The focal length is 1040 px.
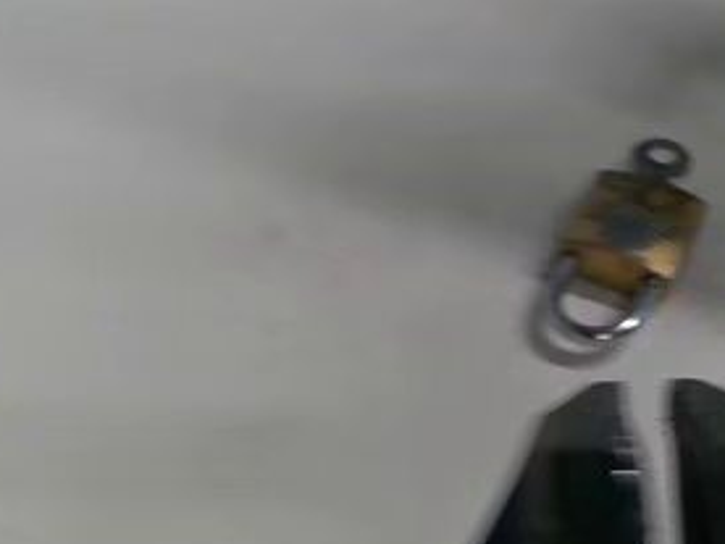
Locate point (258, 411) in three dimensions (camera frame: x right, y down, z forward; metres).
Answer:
(-0.017, 0.024, 0.184)

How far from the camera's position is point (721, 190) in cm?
20.6

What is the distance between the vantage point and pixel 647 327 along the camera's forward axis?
0.187 metres

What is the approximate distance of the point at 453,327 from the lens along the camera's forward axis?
0.192m

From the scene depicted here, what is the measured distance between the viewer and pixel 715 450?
0.075 meters

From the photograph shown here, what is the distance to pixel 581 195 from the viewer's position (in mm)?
208

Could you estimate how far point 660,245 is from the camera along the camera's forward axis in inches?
7.44

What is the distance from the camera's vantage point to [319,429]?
0.179 meters

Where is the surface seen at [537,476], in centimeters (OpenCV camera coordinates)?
(1.3, 1.6, 7.8)

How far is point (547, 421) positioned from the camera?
0.088m

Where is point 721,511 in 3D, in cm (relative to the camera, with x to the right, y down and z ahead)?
(2.5, 1.7, 7.0)

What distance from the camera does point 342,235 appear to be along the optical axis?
0.689 ft
